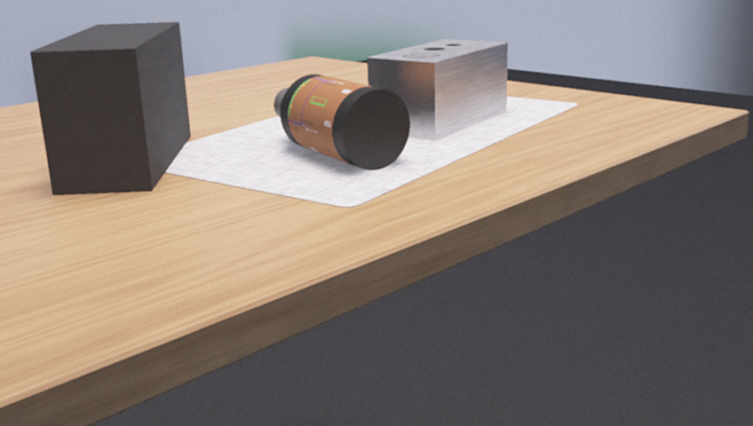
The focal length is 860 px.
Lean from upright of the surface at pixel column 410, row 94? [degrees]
0
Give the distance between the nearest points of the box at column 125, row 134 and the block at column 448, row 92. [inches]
6.6
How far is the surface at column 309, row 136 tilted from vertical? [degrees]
17
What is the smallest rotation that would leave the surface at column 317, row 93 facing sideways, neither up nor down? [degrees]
50
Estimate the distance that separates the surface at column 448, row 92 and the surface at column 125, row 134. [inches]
11.4
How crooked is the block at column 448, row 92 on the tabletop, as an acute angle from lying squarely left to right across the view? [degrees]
55
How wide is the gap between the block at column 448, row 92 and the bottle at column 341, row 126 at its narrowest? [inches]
1.5
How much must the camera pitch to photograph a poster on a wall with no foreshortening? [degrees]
19
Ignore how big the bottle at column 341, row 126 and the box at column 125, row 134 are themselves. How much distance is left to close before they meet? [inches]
3.2
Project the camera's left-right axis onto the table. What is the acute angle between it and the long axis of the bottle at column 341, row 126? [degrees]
55
